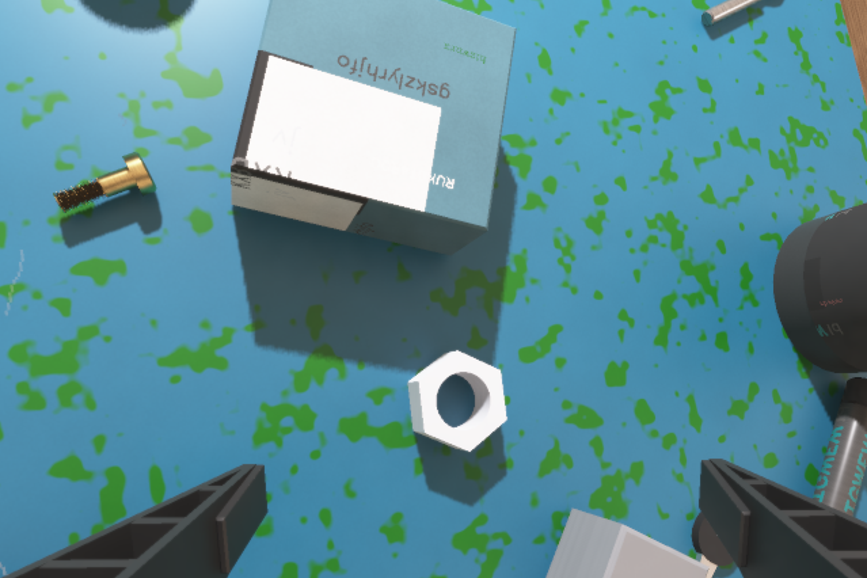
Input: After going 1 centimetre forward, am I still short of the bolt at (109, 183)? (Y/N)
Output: Y
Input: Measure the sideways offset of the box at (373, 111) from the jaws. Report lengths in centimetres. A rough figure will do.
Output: left: 3 centimetres
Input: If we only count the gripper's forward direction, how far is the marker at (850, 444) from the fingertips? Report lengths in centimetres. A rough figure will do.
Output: around 9 centimetres
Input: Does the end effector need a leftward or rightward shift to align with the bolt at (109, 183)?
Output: left
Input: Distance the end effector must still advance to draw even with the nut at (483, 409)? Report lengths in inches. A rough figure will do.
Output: around 2 inches
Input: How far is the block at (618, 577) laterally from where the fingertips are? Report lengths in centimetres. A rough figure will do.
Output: right: 4 centimetres
